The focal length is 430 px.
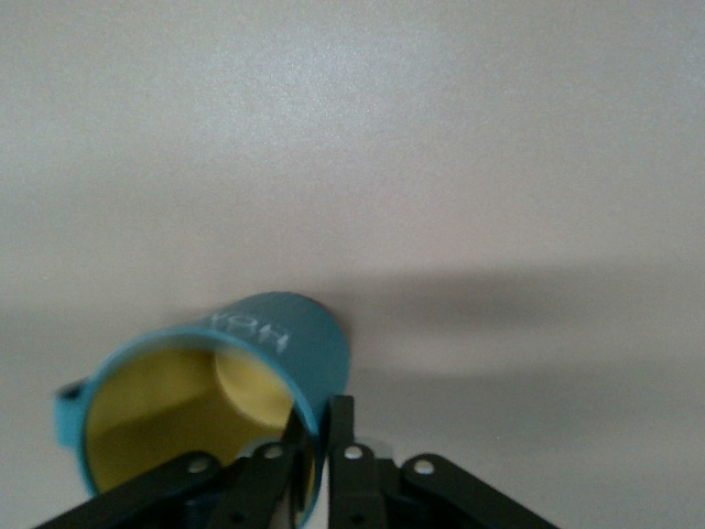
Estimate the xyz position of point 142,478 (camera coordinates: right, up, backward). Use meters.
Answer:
(-0.053, -0.053, -0.105)

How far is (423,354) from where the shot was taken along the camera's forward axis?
0.221 m

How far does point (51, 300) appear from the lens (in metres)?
0.235

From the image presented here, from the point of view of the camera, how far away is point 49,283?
0.233m

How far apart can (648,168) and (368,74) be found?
13.7cm

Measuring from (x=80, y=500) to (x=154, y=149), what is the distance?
21.6 centimetres

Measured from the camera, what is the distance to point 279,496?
9.9 cm

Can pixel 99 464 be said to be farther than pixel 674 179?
No

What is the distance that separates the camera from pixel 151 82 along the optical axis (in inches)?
8.23

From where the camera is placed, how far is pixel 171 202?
21.9 cm

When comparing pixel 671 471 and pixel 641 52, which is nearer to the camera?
pixel 641 52

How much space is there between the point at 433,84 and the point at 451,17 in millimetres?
30

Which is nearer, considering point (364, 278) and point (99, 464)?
point (99, 464)

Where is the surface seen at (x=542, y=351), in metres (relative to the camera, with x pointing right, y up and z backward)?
(0.095, -0.043, -0.215)

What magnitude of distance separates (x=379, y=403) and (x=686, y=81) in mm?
210

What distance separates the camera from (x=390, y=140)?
0.668ft

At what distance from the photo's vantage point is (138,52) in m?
0.207

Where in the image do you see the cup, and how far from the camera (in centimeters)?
[208, 401], 21.1 centimeters
